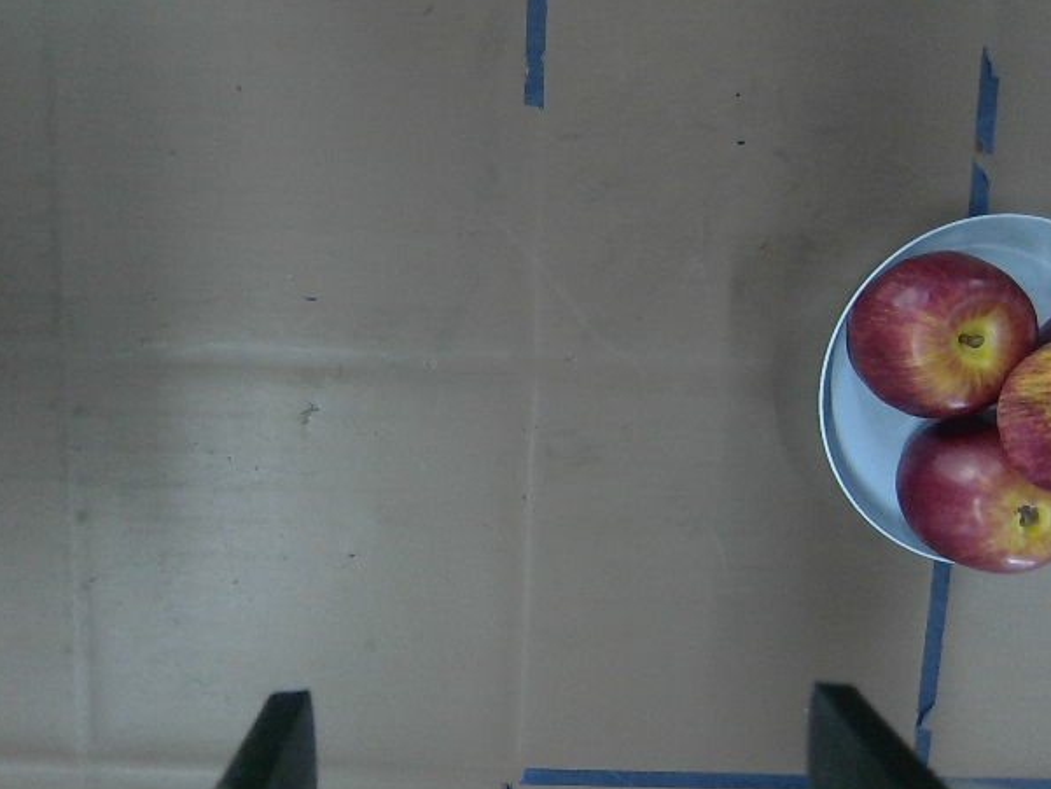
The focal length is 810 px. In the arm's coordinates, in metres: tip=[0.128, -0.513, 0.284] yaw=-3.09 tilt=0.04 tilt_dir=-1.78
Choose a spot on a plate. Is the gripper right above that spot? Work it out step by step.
Plate: pixel (852, 441)
Where the gripper would land: (517, 489)
Error right in the image ≈ 0.177 m
Error up in the image ≈ 0.024 m
Image right, in the arm's axes = (cos(yaw), sin(yaw)) = (cos(-3.09), sin(-3.09)) = (-0.999, -0.052)
Image up, in the arm's axes = (-sin(yaw), cos(yaw)) = (0.052, -0.999)
Move = error right × image right + error up × image up = 0.177 × (-0.999, -0.052) + 0.024 × (0.052, -0.999) = (-0.176, -0.033) m
New position = tip + move = (0.128, -0.513) + (-0.176, -0.033) = (-0.048, -0.546) m
Distance to move = √((-0.176)² + (-0.033)²) = 0.179 m
Lined up (within 0.02 m)? 0.179 ≥ 0.02, so no
